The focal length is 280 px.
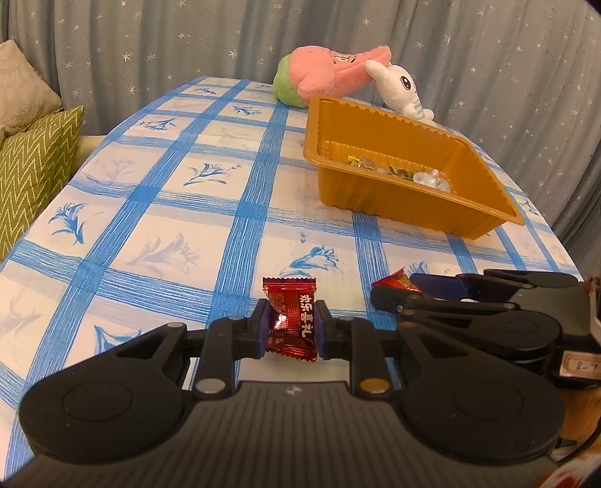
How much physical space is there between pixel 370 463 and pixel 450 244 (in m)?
0.304

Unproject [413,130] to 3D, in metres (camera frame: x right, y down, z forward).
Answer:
(0.186, -0.166, 0.383)

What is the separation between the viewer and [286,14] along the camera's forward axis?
0.567 meters

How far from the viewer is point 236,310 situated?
0.187 metres

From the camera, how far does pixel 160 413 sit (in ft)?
0.153

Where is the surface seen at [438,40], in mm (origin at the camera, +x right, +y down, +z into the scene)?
(393, -531, 538)

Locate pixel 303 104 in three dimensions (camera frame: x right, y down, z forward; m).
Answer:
(0.021, -0.256, 0.496)

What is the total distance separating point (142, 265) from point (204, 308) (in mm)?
64

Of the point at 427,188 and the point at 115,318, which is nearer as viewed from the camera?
the point at 115,318

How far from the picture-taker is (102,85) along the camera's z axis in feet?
2.232

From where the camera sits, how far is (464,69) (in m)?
0.623

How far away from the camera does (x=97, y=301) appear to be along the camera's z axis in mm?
164

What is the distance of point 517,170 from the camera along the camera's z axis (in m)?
0.860

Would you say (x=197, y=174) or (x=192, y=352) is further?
(x=197, y=174)

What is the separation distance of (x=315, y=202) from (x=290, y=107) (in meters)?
0.306

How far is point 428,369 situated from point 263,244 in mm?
188

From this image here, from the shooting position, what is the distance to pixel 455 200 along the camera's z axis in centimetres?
23.6

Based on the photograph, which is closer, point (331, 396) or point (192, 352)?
point (331, 396)

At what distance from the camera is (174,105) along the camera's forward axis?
1.434 feet

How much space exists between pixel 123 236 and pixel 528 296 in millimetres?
307

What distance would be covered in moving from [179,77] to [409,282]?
0.817 m

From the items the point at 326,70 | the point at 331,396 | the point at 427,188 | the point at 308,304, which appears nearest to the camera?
the point at 331,396

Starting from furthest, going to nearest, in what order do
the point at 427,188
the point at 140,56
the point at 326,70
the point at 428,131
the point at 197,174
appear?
the point at 140,56, the point at 326,70, the point at 428,131, the point at 197,174, the point at 427,188
